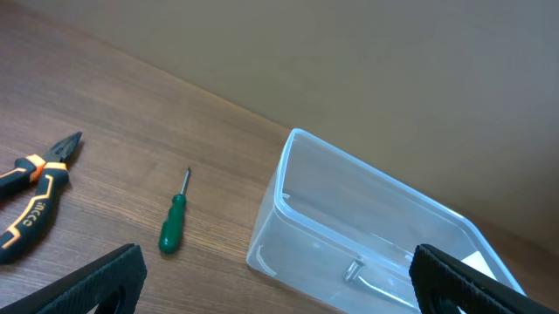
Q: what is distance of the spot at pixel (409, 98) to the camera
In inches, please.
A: about 23.5 inches
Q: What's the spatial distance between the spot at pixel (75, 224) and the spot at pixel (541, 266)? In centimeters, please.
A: about 97.9 centimeters
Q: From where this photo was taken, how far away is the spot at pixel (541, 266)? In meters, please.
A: about 0.707 meters
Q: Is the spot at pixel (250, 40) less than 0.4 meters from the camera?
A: no
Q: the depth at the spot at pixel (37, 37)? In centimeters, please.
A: about 45.0 centimeters
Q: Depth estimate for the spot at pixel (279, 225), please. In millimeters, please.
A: about 257 millimeters
